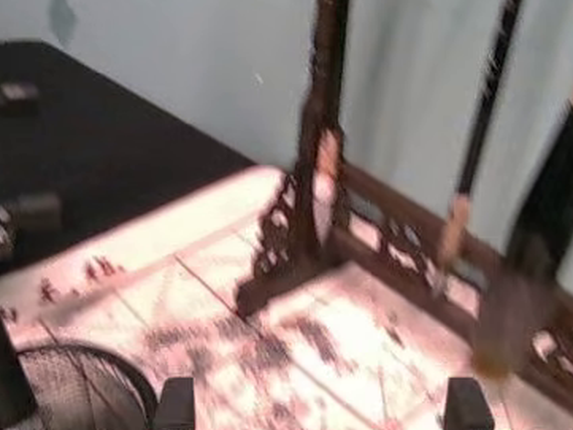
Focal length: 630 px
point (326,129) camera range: 32.4 cm
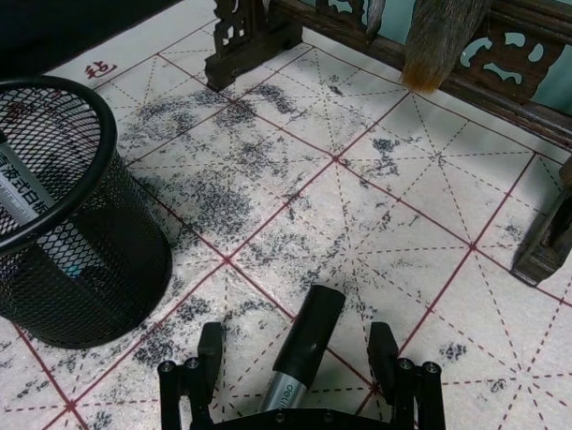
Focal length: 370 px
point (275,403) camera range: 15.5 cm
